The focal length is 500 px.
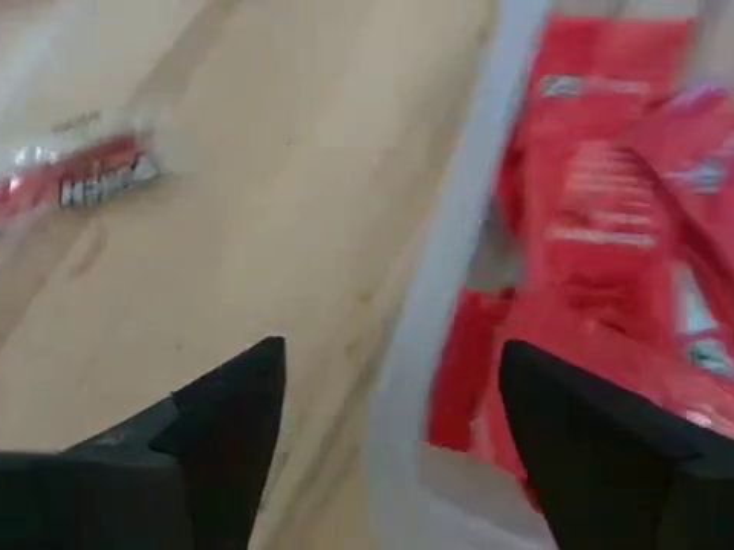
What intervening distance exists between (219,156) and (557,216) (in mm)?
111

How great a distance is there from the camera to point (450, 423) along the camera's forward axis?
0.147 meters

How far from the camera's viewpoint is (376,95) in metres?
0.177

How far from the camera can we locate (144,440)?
0.061m

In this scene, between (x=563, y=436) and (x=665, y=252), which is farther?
(x=665, y=252)

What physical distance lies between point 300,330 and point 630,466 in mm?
107

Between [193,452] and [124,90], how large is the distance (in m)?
0.147

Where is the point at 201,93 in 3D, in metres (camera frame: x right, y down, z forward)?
(-0.057, -0.062, 0.168)

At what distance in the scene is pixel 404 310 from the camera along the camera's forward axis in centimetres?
16.2

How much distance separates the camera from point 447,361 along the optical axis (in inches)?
6.05

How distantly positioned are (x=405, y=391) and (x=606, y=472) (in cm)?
9.0

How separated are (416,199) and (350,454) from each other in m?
0.086

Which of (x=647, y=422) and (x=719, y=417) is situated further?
(x=719, y=417)

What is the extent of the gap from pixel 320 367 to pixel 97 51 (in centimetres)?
13.2

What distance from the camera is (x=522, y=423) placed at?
95mm

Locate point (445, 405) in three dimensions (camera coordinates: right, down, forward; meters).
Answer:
(0.024, 0.039, 0.149)

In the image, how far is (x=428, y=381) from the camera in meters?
0.157

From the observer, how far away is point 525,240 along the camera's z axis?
160mm

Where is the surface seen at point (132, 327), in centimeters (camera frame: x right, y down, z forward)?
(-7.2, 1.6, 14.8)

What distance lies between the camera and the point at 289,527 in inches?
5.60

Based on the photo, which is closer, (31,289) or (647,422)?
(647,422)
